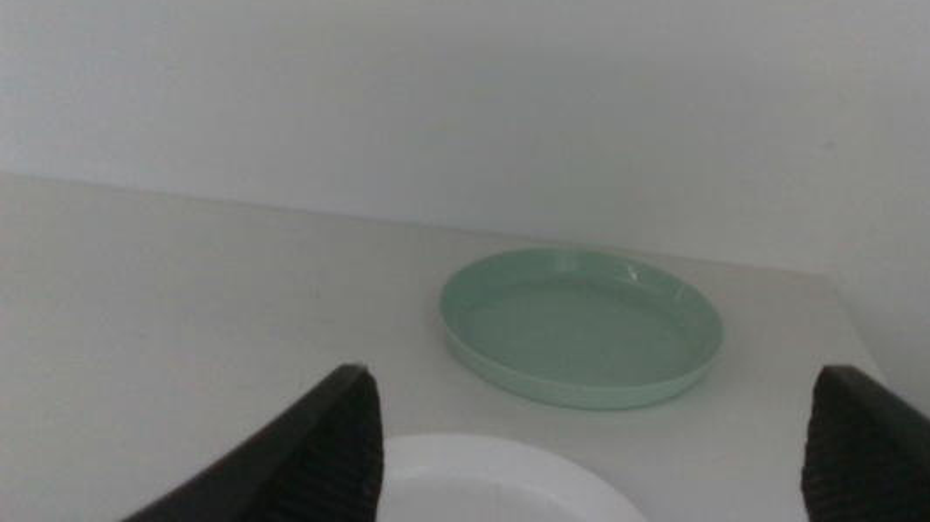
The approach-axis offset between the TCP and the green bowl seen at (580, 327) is 384mm.
